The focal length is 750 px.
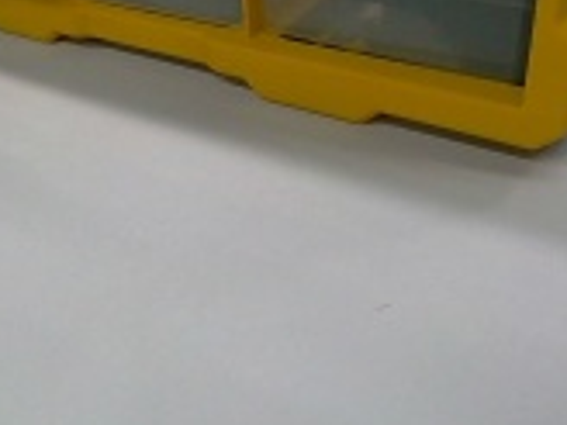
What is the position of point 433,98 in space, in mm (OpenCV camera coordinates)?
(54, -42, 287)

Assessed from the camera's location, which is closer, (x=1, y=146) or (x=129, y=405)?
(x=129, y=405)

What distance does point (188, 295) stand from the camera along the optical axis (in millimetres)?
239

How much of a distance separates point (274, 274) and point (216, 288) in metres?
0.019

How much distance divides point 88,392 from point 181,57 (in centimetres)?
19.0

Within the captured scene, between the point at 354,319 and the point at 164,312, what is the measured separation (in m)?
0.057

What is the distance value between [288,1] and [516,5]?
92 mm

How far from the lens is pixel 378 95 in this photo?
29.9 cm

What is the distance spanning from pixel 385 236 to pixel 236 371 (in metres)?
0.073

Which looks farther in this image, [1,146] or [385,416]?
[1,146]

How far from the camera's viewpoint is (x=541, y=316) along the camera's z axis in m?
0.227

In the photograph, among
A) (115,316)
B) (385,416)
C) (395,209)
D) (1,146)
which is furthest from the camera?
(1,146)

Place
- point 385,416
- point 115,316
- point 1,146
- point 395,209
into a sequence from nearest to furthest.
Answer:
point 385,416 < point 115,316 < point 395,209 < point 1,146

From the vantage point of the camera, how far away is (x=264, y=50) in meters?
0.320

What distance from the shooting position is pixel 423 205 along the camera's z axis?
0.885ft

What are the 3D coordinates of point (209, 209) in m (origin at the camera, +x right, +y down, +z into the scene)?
(-0.028, -0.001, 0.274)

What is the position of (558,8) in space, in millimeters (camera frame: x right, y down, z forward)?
(85, -65, 249)

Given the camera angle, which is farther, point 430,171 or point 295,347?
point 430,171

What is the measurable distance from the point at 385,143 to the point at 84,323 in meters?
0.138

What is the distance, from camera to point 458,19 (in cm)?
28.3

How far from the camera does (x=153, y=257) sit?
0.254 meters

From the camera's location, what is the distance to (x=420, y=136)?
0.997ft

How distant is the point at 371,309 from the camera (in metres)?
0.232
